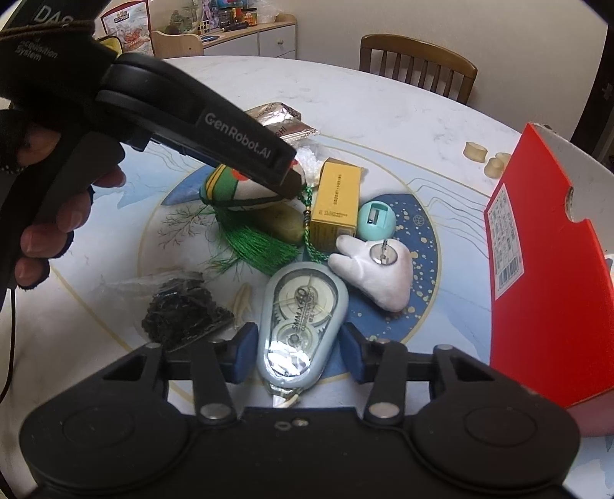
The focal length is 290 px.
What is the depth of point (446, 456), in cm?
3.9
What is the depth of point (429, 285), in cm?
19.5
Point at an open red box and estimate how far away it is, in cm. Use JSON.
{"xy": [545, 245], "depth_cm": 12.6}
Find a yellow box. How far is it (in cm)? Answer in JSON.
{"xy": [336, 204], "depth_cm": 19.6}
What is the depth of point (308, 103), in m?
0.370
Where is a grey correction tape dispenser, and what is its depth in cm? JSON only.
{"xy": [299, 323], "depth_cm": 14.7}
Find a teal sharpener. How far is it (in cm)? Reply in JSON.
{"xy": [376, 218], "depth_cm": 20.5}
